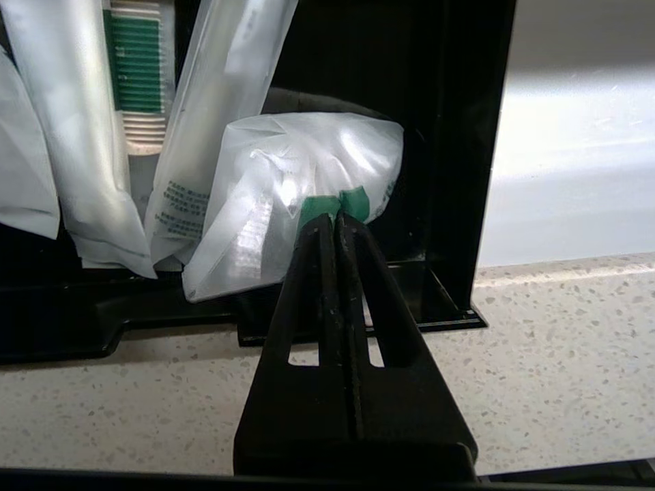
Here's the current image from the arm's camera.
Work out how far the sachet near <296, 198> is from the camera's viewpoint. In meters, please. Format: JSON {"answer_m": 0.141}
Find the depth of point <487, 419>. In meters, please. Format: JSON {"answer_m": 0.245}
how far is it the sachet near <296, 198> to point <357, 206>
In meters, please. Format: JSON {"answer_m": 0.022}
distance from camera to point <173, 123>? In meters, please. Format: JSON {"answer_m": 0.139}
What depth would a depth sensor at the camera report for point <168, 114>? In meters, please. Format: JSON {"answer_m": 0.145}
camera distance: point <357, 206> less than point <578, 389>? Format: JSON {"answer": true}
